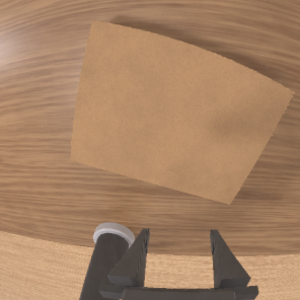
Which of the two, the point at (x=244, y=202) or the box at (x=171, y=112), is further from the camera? The point at (x=244, y=202)
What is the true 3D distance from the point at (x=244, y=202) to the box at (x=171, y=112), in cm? 22.9 centimetres
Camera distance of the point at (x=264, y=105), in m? 0.232 metres
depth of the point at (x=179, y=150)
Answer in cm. 27.5 centimetres
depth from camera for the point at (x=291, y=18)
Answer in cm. 21.6 centimetres
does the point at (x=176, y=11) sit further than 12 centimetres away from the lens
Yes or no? Yes
